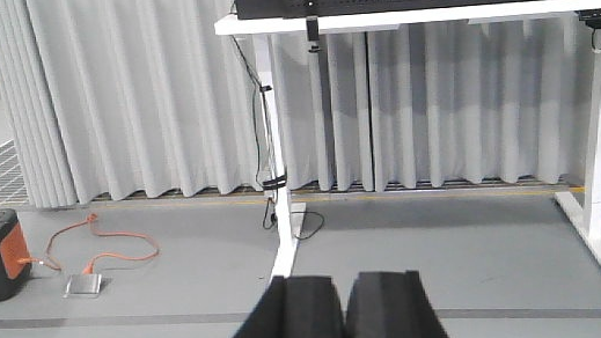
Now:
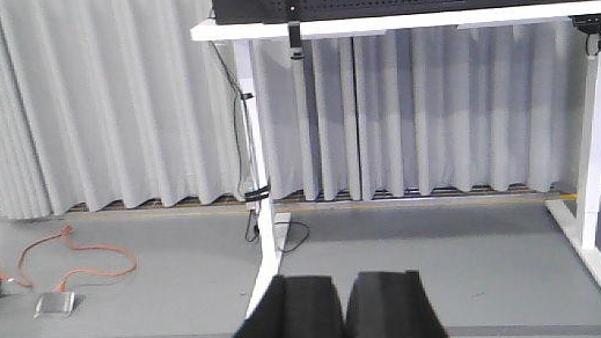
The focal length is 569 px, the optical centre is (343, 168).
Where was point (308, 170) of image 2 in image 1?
[323, 162]
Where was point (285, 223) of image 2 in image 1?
[300, 213]
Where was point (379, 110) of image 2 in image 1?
[392, 104]
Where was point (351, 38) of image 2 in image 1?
[365, 33]
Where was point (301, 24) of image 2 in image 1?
[319, 19]
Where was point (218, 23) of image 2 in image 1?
[239, 18]
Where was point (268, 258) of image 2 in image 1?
[284, 245]
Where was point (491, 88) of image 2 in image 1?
[501, 82]
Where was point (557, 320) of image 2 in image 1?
[563, 304]
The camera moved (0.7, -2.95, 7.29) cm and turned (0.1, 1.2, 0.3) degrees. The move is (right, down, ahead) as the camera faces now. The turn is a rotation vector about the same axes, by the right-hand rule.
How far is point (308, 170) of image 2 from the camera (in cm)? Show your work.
In image 1: (323, 162)
Lens distortion: small
Without the rotation = (323, 162) rotated by (-0.1, -1.2, -0.3) degrees = (311, 163)
Shift in y = 163 - 170 = -7 px, too small to triangulate
Depth ≈ 227.9 cm
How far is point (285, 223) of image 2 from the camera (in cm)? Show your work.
In image 1: (300, 213)
Lens distortion: small
Without the rotation = (300, 213) rotated by (-0.1, -1.2, -0.3) degrees = (288, 214)
Shift in y = 214 - 223 = -9 px, too small to triangulate
Depth ≈ 219.2 cm
